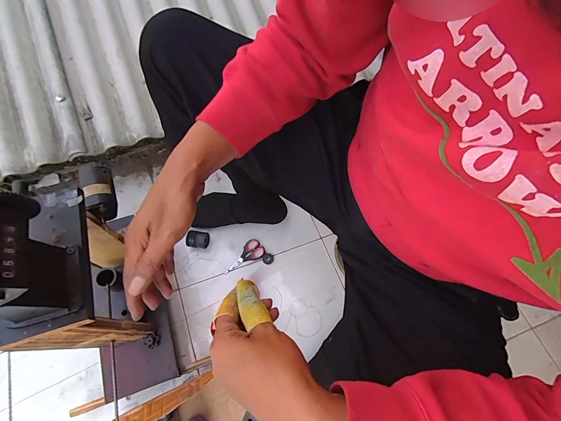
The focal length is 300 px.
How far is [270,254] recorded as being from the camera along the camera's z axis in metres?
0.811

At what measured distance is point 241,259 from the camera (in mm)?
802

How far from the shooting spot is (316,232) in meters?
0.841

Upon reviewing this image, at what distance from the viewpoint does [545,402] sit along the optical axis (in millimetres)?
261

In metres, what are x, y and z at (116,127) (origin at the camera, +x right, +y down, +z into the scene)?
(-0.401, -0.203, 0.732)

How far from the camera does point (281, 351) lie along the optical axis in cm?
27.6

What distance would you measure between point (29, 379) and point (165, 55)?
29.91 inches

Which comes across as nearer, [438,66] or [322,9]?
[438,66]

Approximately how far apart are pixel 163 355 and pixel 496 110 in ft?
2.324

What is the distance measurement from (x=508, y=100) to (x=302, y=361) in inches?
10.03

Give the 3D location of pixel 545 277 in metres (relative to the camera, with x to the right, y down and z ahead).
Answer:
(0.181, 0.046, 0.205)

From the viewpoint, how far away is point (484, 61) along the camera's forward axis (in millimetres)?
189

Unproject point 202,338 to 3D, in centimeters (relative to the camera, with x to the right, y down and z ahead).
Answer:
(-18.8, 30.9, 72.3)

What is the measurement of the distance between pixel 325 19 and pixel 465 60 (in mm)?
154

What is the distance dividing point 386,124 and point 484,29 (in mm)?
129

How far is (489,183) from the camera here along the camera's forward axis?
204 millimetres

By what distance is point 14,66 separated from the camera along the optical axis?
2.388ft

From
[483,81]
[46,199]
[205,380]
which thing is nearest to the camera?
[483,81]

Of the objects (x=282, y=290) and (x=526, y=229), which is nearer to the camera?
(x=526, y=229)

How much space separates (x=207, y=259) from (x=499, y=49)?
2.466 feet

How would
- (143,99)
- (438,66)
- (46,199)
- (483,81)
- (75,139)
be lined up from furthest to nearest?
(143,99), (75,139), (46,199), (438,66), (483,81)

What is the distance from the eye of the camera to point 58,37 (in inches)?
29.64
